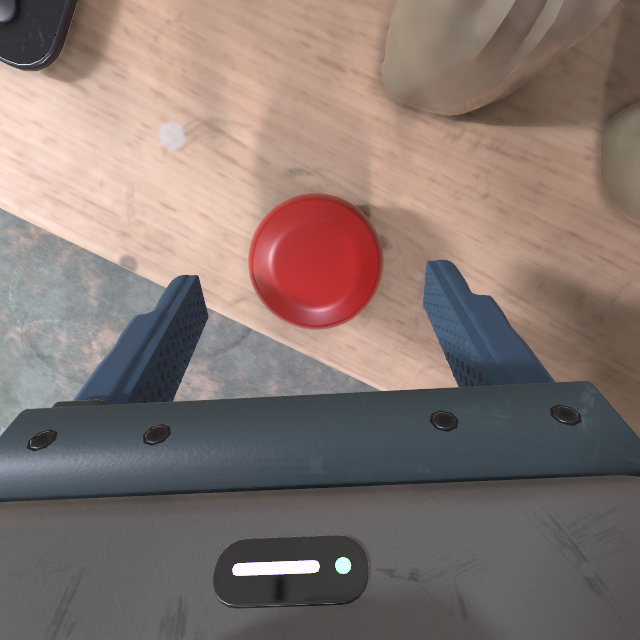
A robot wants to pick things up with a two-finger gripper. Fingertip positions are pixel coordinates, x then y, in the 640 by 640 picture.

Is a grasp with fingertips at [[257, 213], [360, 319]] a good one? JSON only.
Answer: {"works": true}

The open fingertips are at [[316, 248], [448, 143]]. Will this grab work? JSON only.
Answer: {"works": false, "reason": "finger_hits_object"}

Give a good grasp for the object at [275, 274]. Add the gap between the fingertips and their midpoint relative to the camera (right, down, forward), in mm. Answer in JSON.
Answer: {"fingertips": [[237, 234], [395, 286]], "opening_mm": 84, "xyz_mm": [-2, -30, 205]}

